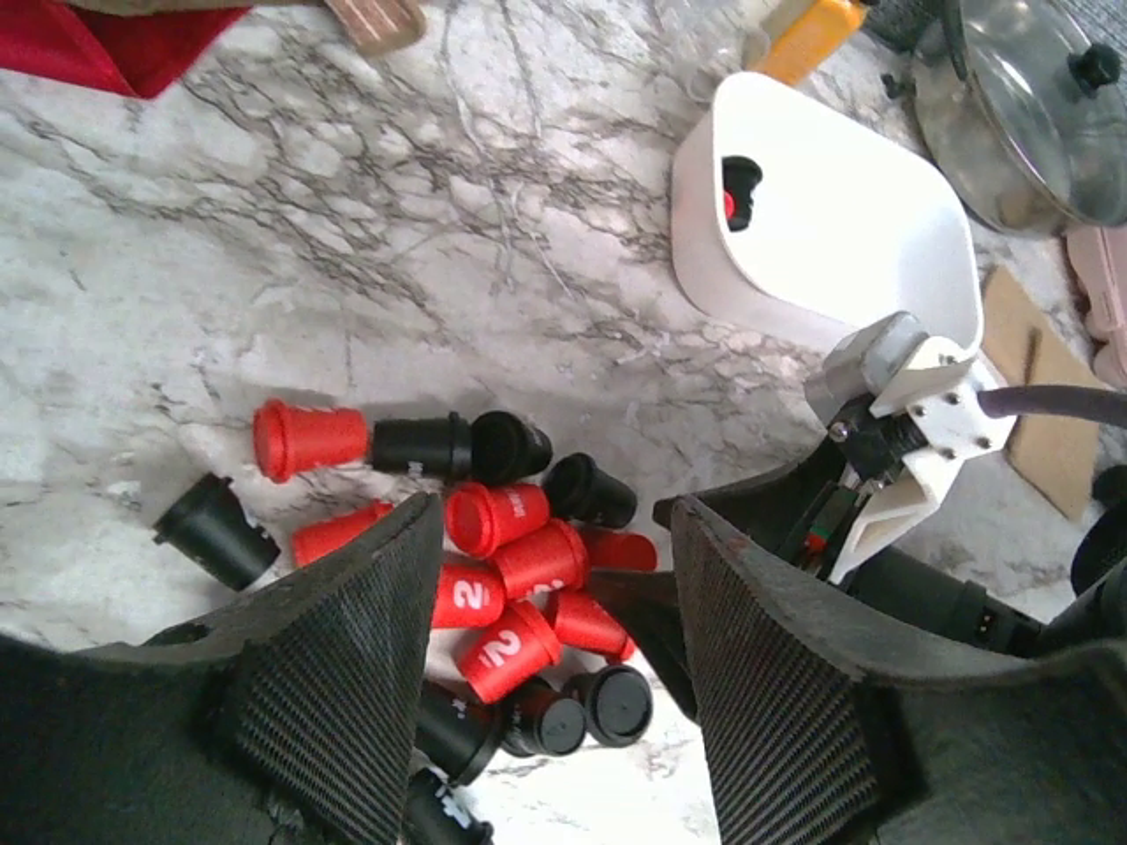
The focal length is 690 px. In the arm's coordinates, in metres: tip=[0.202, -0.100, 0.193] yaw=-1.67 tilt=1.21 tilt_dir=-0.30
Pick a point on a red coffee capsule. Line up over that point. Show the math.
Red coffee capsule: pixel (518, 643)
Spot straight below the gripper: (353, 569)
Gap right in the picture: about 0.069 m
Gap up in the picture: about -0.031 m
Picture right, in the arm's axes = (cos(yaw), sin(yaw)) = (cos(-1.67), sin(-1.67)) = (-0.099, -0.995)
Picture up, in the arm's axes = (-sin(yaw), cos(yaw)) = (0.995, -0.099)
Move = gap right * picture right + gap up * picture up = 0.069 * (-0.099, -0.995) + (-0.031) * (0.995, -0.099) = (-0.038, -0.066) m
New position = tip + move = (0.202, -0.100) + (-0.038, -0.066) = (0.164, -0.166) m
Length of the move = sqrt((-0.038)^2 + (-0.066)^2) = 0.076 m
Lined up before moving (within 0.02 m)? 0.076 >= 0.02, so no
